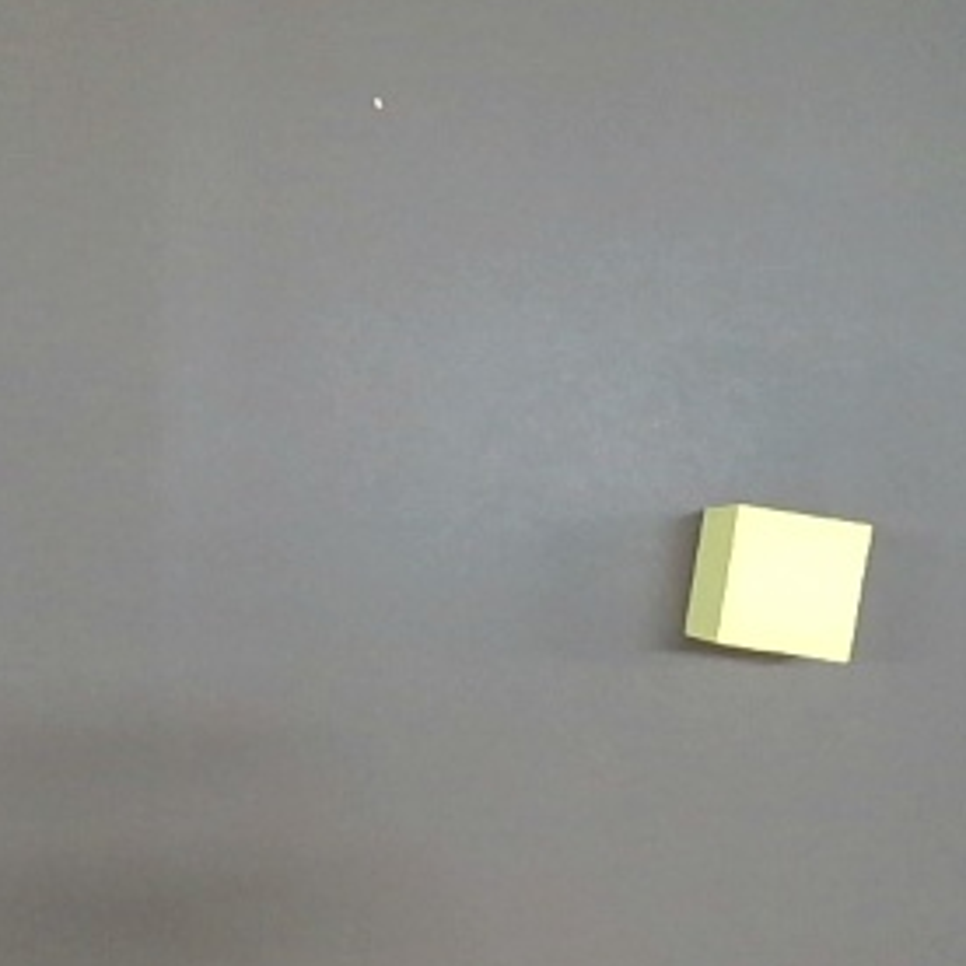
Side to side, the width of the loose yellow block is about 7.8 centimeters.
Relative to the camera, the loose yellow block sits at a depth of 59.1 centimeters.
